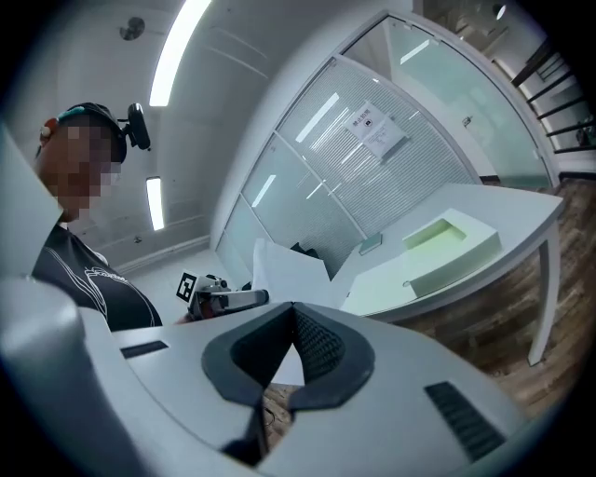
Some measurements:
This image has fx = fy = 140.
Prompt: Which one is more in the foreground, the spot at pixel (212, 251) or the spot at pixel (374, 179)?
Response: the spot at pixel (374, 179)

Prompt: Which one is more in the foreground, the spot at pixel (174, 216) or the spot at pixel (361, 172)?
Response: the spot at pixel (361, 172)

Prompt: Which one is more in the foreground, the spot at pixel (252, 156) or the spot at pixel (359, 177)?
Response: the spot at pixel (359, 177)

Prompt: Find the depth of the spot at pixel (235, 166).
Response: 2.12 m

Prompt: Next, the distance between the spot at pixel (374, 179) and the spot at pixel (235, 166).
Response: 2.11 m

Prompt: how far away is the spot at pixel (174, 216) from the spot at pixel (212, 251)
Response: 1.38 m

